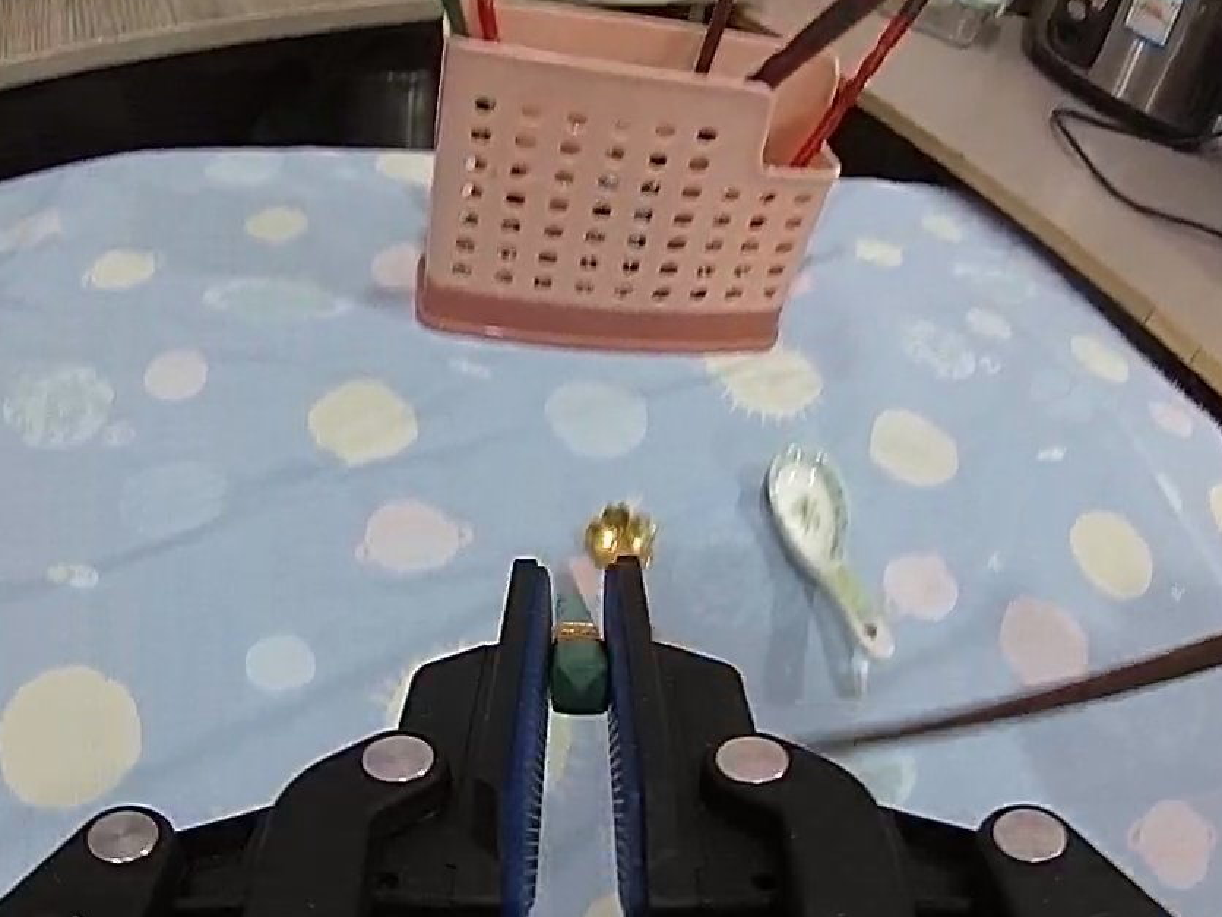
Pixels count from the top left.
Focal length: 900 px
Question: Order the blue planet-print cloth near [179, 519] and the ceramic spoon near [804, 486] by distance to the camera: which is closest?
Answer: the blue planet-print cloth

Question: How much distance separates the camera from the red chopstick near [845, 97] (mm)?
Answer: 416 millimetres

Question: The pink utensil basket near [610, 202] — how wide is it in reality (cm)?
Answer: 18.0 centimetres

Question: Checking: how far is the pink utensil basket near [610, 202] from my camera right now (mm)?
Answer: 390 millimetres

